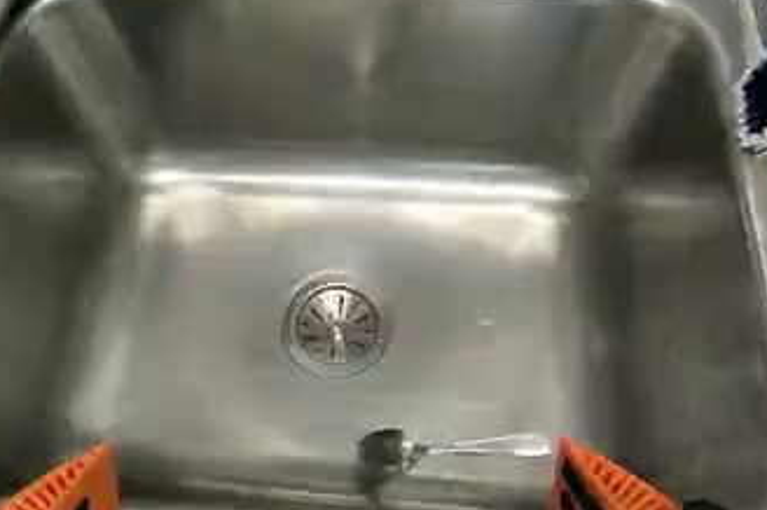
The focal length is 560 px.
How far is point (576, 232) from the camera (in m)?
0.554
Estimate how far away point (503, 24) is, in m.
0.453
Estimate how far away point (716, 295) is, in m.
0.361
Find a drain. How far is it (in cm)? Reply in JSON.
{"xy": [337, 331], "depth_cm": 56.9}
